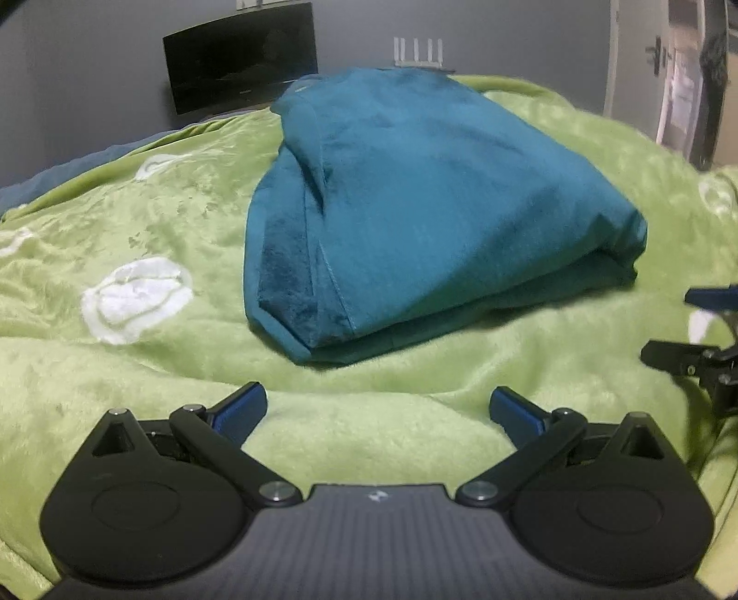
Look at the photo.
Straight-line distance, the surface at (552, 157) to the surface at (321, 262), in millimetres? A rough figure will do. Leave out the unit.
178
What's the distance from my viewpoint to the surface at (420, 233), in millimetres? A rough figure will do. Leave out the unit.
181
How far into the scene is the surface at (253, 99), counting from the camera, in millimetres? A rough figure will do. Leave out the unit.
1417
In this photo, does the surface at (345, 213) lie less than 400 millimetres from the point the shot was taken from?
Yes
